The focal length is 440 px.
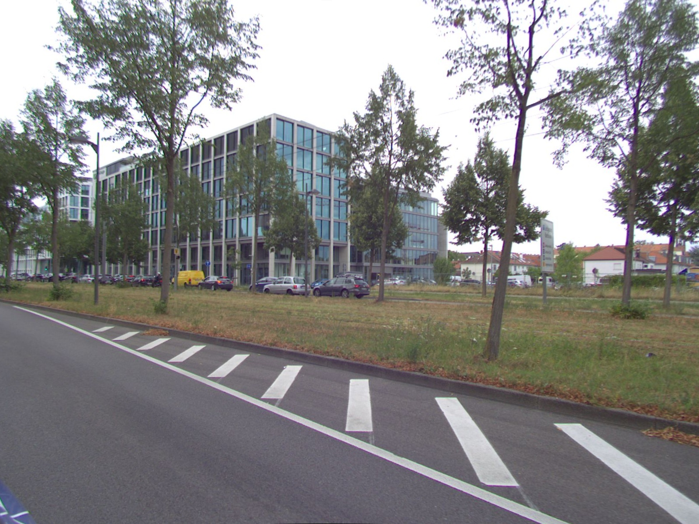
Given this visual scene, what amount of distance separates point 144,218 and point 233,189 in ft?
55.9

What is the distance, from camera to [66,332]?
10.3 metres

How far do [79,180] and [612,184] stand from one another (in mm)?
28125

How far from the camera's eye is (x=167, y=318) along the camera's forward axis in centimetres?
1170

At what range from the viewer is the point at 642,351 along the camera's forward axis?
6975 mm

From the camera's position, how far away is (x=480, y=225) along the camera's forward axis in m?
29.8

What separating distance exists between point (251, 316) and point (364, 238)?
75.9 feet

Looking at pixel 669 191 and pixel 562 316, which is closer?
pixel 562 316

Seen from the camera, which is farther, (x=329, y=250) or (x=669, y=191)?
(x=329, y=250)

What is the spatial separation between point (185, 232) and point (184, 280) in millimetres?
15122

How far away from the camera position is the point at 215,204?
3353cm

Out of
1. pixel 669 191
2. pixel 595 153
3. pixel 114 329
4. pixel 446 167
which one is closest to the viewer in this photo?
pixel 114 329

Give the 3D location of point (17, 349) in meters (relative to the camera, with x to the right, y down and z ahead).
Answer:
(-6.25, 1.61, 7.91)

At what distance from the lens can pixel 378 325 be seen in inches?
437

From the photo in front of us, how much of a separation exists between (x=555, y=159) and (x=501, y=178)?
1326cm

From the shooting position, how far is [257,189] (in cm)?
2778

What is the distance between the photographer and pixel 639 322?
13.7 metres

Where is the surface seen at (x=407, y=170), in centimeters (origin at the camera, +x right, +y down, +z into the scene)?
(262, -405, 2007)

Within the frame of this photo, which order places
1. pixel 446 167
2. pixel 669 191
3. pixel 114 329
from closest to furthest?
pixel 114 329 → pixel 446 167 → pixel 669 191

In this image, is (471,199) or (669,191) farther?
(471,199)

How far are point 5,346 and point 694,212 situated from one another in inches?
1091

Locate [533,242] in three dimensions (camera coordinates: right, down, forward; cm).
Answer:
(1174, -125, 2847)

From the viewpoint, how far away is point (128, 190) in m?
39.8
